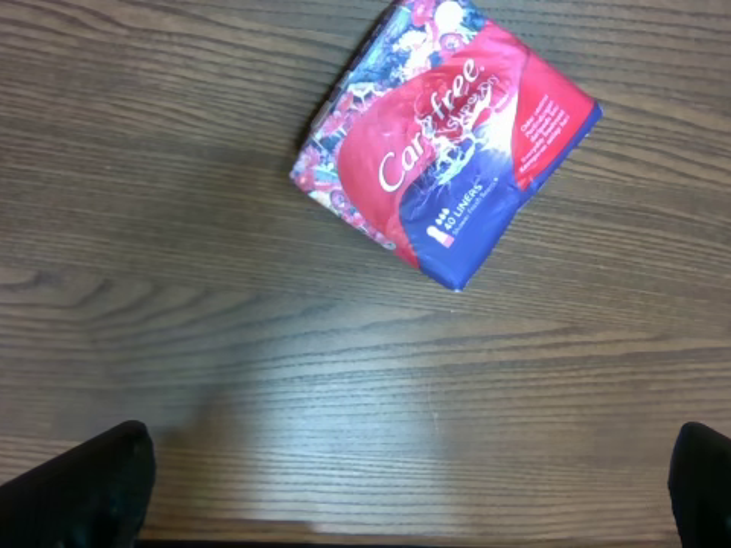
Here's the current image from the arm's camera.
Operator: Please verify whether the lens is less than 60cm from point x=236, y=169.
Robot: Yes.
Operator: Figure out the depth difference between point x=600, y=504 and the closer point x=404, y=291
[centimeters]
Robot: Around 6.5cm.
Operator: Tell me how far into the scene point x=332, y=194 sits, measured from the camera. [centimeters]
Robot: Around 26.9cm.
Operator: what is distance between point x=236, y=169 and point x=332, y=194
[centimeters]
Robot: Around 7.7cm.
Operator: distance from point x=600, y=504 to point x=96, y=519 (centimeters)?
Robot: Around 43.1cm.
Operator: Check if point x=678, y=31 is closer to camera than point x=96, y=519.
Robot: No.
